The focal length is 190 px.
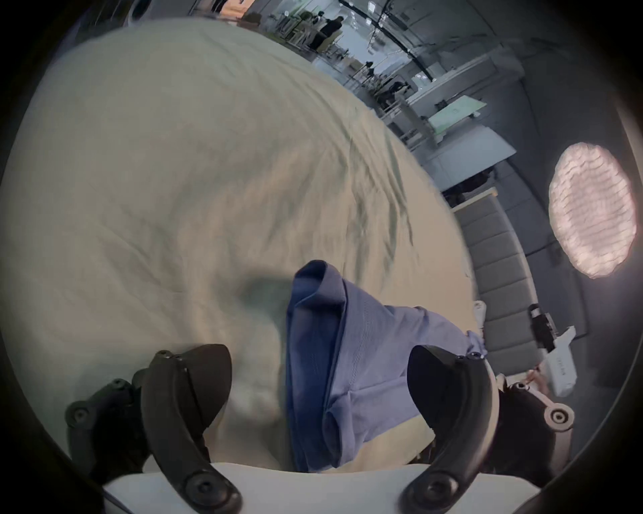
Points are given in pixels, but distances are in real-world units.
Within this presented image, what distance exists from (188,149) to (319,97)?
356 mm

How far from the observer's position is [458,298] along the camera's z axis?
0.482 metres

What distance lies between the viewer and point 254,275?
0.117 meters

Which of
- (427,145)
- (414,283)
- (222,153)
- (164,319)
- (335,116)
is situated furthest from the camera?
(427,145)

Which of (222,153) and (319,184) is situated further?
(319,184)

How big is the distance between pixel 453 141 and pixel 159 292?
13.805ft

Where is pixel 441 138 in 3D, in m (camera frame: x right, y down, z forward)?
(2.305, -2.298, 2.714)

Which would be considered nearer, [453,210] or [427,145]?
[453,210]

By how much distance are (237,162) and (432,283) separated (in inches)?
14.74

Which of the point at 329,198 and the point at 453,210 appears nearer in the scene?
the point at 329,198

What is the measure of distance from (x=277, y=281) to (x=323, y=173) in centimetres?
14.3

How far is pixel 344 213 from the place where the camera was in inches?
8.11

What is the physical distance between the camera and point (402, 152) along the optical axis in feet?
2.110

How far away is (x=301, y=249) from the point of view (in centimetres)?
15.0

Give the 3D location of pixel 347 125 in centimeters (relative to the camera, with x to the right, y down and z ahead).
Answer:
(5.6, -28.4, 34.3)

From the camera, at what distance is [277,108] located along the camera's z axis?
0.672 feet

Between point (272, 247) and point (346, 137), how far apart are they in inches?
11.19

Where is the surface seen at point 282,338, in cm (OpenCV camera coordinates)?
(-2.5, 5.1, 11.2)

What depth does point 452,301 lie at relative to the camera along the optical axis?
1.389 ft

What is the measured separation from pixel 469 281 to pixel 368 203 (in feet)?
2.828

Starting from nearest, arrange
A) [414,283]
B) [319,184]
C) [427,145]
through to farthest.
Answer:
[319,184]
[414,283]
[427,145]

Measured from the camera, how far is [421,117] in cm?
230.7

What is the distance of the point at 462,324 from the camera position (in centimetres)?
45.9
